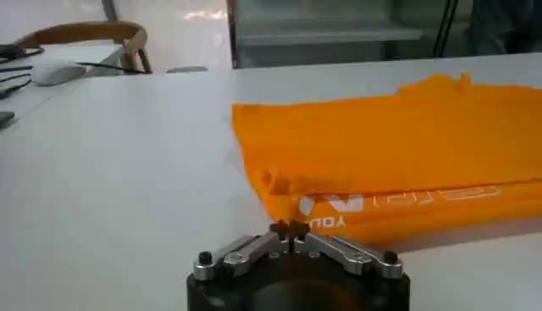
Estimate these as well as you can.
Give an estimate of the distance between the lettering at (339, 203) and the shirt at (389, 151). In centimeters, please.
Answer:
12.4 cm
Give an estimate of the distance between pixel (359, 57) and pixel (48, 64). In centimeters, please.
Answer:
155.5 cm
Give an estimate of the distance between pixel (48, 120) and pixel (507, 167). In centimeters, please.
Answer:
63.3 cm
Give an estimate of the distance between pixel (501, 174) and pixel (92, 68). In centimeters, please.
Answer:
82.0 cm
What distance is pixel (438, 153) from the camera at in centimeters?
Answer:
33.3 cm
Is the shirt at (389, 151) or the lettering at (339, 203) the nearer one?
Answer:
The lettering
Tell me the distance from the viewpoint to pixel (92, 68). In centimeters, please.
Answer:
68.0 cm
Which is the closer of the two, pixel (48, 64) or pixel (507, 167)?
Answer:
Pixel (507, 167)
